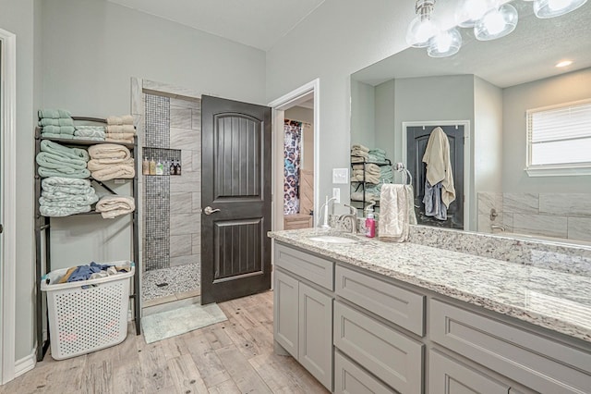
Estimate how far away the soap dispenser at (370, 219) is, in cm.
189.1
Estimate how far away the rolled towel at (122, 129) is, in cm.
220.1
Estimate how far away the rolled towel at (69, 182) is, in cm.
193.9
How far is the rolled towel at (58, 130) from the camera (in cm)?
198.8
